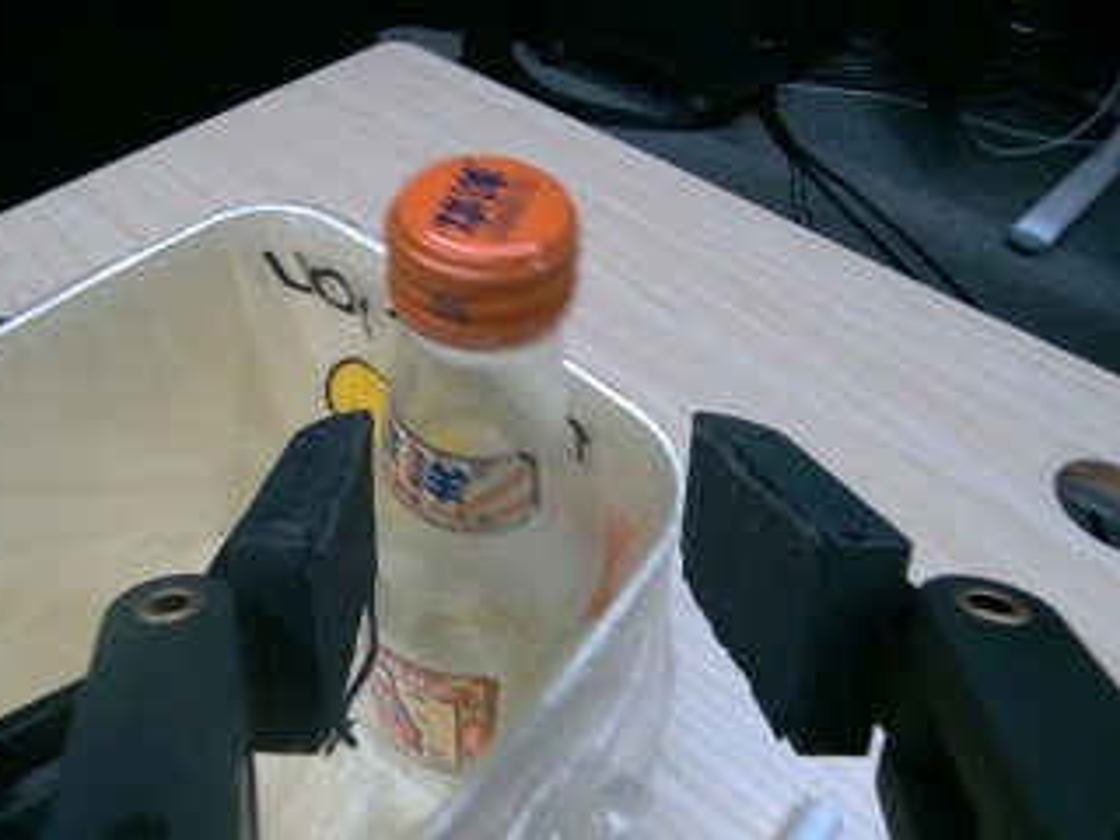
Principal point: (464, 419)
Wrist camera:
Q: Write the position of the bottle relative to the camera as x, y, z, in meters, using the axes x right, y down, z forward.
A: 0.004, 0.019, 0.139
